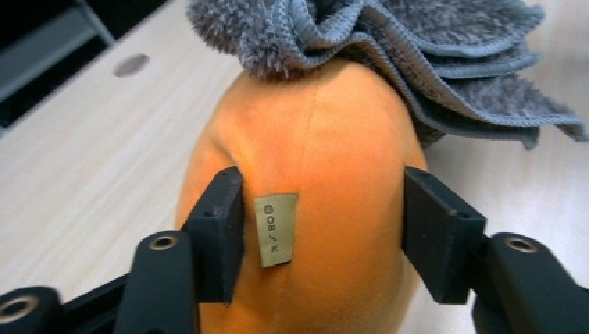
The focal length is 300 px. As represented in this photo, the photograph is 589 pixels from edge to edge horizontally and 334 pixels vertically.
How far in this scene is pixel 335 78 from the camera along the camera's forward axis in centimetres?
9.5

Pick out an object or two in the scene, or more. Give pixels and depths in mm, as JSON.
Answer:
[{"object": "orange plush toy", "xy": [327, 173], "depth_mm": 83}]

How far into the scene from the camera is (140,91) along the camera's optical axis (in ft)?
1.178

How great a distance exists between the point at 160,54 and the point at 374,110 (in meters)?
0.396

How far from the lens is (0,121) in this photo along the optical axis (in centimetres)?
150.0

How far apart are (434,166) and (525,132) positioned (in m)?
0.072

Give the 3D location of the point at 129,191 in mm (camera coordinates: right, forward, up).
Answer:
(-143, 260, -21)

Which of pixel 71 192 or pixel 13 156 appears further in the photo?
pixel 13 156

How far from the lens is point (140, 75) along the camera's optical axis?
381 millimetres

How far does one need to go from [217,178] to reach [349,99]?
4.6cm

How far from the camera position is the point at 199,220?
6.8cm

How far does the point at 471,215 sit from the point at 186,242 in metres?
0.064

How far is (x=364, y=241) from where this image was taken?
0.084m

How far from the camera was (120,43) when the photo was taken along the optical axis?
0.462 meters

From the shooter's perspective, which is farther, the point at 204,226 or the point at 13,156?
the point at 13,156

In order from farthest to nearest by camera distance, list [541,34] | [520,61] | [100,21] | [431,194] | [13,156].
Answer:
[100,21], [13,156], [541,34], [520,61], [431,194]

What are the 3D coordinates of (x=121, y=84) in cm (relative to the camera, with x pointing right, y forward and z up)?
(-22.1, 38.2, 10.6)

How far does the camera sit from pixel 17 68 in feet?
5.111
